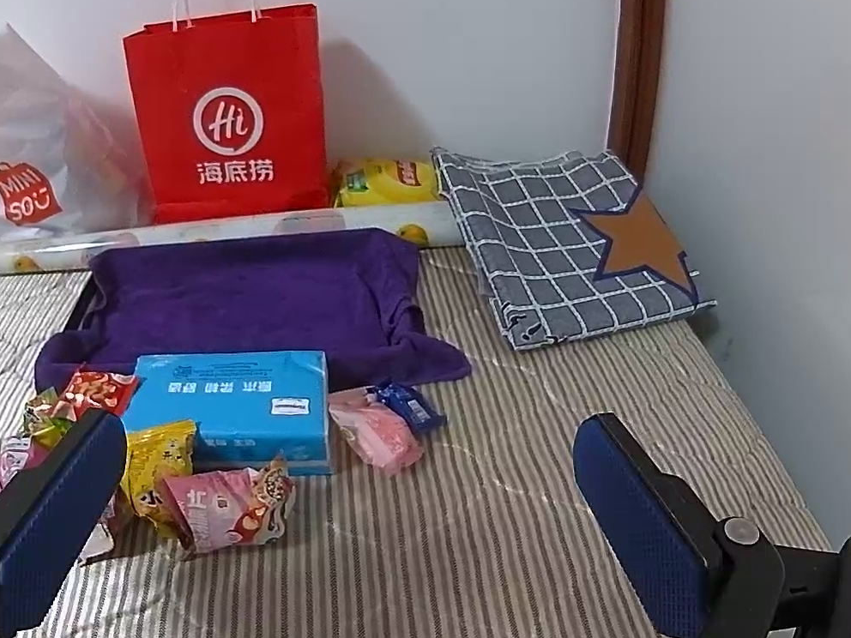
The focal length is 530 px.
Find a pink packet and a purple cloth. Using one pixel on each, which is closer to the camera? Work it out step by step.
Pink packet: pixel (375, 431), depth ~ 35.6 cm
Purple cloth: pixel (337, 292), depth ~ 55.6 cm
Compare the depths: 35.6 < 55.6
Answer: pink packet
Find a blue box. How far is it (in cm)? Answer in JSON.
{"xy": [256, 408], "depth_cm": 35.6}
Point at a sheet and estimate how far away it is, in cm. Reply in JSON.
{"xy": [451, 606], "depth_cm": 27.9}
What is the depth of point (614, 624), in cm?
24.9
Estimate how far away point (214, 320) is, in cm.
52.6
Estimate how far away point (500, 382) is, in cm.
44.5
